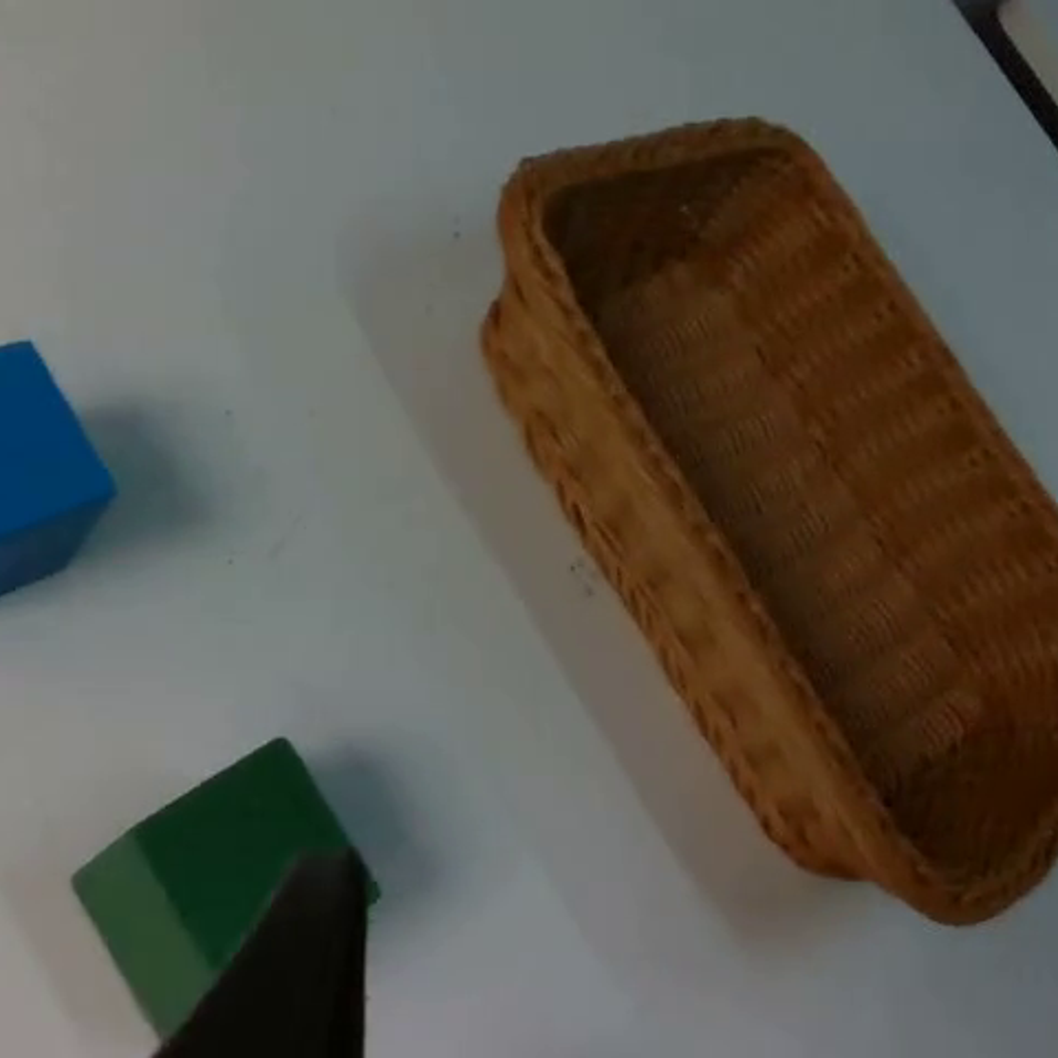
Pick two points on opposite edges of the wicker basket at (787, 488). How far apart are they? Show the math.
Actual size ~ 29.8 cm
Edges: (566, 150), (1047, 871)
Apparent size = sqrt((1047 - 566)**2 + (871 - 150)**2) = 867 px
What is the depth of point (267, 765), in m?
0.346
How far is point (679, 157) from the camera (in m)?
0.525
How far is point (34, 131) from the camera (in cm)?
46.8
